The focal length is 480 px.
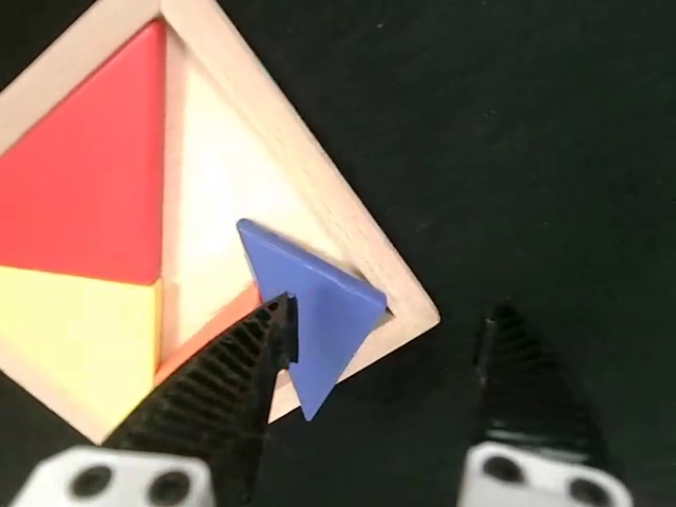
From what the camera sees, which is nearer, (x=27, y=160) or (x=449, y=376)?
(x=27, y=160)

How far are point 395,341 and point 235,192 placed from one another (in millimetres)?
72

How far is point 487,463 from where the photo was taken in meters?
0.076

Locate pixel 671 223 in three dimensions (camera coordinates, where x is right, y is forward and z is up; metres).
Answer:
(0.109, 0.154, 0.007)

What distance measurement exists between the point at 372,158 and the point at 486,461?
0.296ft

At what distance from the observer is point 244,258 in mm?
149

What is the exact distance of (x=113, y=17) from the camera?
116mm

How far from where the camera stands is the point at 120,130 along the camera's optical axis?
0.419 ft

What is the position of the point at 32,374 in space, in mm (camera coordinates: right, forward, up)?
(-97, 156, -42)

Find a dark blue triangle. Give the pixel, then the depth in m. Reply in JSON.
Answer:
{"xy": [318, 306], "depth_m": 0.150}

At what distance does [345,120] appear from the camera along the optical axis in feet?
0.450

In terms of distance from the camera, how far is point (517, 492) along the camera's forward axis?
7.1 centimetres

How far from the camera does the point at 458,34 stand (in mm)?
131

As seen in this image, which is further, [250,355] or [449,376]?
[449,376]

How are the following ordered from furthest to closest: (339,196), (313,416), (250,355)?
(313,416) → (339,196) → (250,355)

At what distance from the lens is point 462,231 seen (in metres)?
0.153

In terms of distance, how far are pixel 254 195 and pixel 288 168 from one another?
1.4 cm
